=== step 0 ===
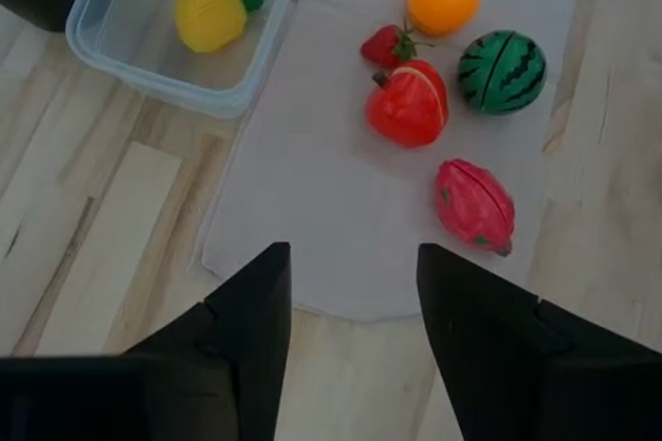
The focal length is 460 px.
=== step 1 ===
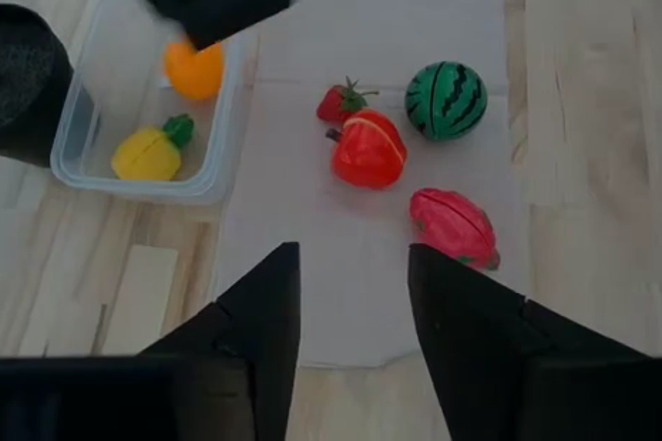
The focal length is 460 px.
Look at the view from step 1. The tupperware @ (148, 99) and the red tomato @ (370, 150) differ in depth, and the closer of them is the red tomato.
